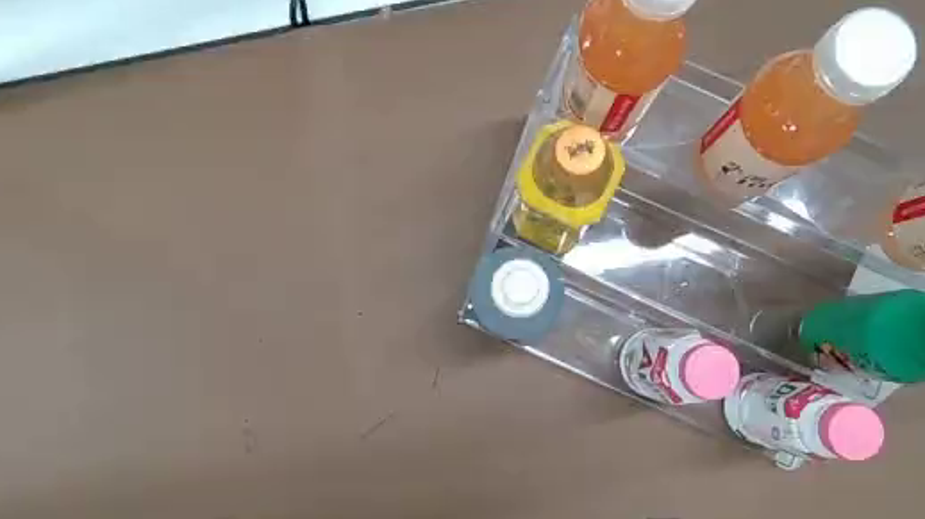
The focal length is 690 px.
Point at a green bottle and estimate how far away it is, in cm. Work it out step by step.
Location: (900, 336)
Endpoints: (920, 291), (920, 380)
Apparent size = 380 − 291 = 89 px
True size ≈ 5.9 cm
Depth = focal length × true size / apparent size = 690 × 5.9 / 89 = 45.7 cm
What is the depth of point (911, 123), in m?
0.695
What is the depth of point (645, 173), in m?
0.519
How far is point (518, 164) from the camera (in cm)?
50.6
